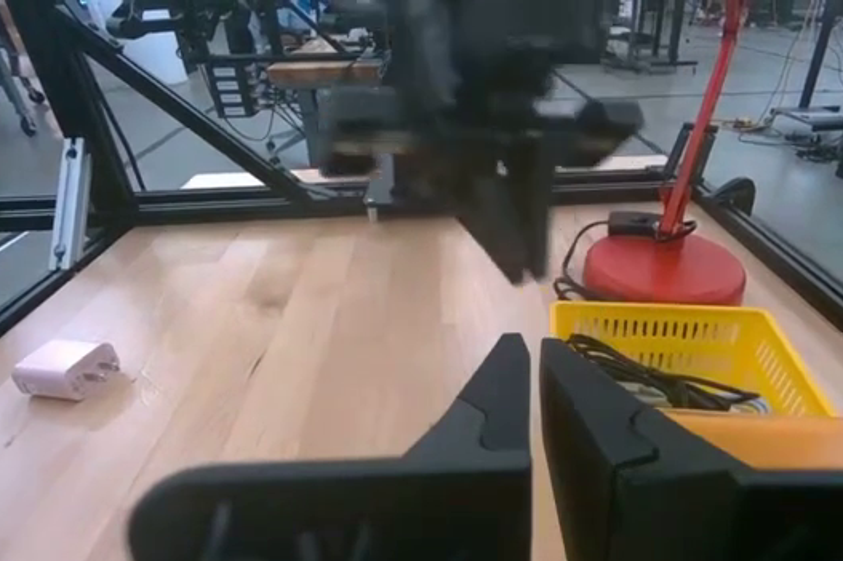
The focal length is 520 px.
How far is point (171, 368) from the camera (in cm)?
39.9
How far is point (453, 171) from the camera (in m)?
0.27
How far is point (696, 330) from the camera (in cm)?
37.4
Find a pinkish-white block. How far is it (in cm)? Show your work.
Location: (58, 368)
Opposite edges: (68, 400), (73, 341)
Size in the image = √((73 - 68)² + (400 - 341)²) = 59 px
Real size ≈ 4.3 cm
Distance from the camera = focal length × real size / size in the image = 520 × 4.3 / 59 = 37.9 cm
